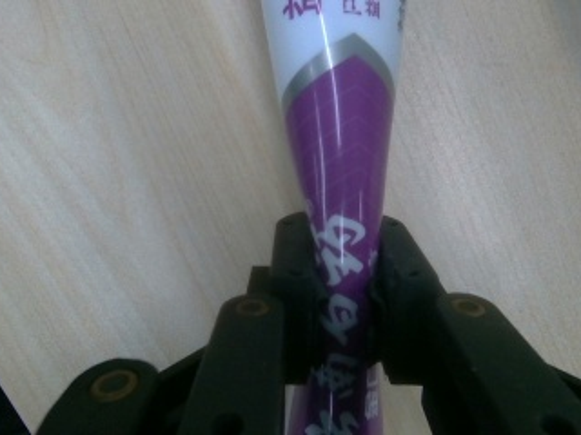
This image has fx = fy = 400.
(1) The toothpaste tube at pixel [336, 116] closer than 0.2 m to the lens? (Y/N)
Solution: Y.
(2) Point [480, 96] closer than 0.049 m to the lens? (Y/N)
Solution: N.
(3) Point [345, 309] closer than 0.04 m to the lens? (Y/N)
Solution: N.
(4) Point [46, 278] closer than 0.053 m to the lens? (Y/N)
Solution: N.
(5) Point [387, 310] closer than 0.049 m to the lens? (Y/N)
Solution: N.
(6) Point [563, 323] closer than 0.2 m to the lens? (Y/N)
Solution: Y.
